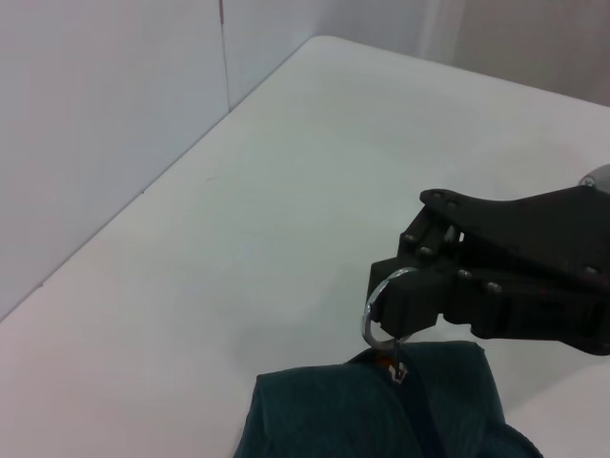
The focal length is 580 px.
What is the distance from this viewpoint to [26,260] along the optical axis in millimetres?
462

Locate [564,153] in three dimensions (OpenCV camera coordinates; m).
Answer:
(0.285, -0.084, 0.629)

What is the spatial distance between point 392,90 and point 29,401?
51.0 centimetres

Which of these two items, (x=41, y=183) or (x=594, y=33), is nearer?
(x=41, y=183)

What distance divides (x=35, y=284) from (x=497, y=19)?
1.144m

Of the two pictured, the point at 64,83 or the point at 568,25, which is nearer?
the point at 64,83

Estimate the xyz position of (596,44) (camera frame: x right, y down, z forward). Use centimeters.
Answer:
(60.9, -38.4, 120.2)

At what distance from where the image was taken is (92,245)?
51.9cm

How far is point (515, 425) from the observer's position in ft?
1.364

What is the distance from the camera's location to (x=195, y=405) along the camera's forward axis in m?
0.418

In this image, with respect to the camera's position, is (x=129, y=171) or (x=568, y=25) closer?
(x=129, y=171)

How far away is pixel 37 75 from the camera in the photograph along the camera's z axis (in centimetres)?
39.8

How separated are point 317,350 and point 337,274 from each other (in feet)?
0.258

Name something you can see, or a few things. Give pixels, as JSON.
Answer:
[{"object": "bag", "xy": [381, 411]}]

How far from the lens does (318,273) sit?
504 mm

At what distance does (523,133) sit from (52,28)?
48.9cm

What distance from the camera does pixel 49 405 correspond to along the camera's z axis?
415mm

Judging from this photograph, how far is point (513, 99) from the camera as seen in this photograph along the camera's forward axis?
0.697 meters
